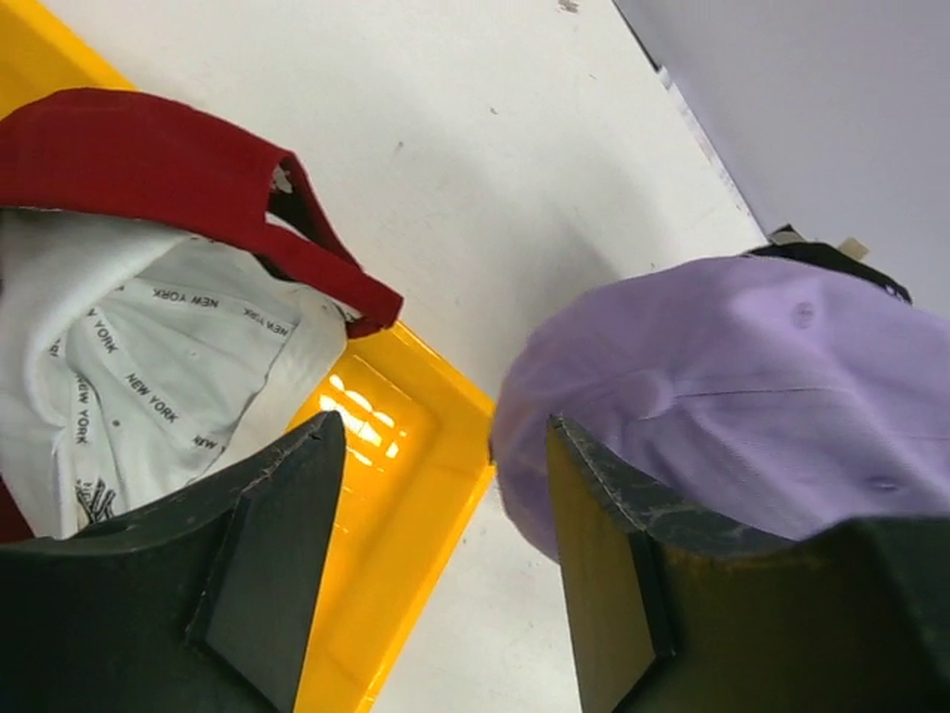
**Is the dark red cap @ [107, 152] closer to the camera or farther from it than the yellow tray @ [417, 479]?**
closer

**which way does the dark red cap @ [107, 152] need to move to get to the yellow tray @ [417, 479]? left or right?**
right

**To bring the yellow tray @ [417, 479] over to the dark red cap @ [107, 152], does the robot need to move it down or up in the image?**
up

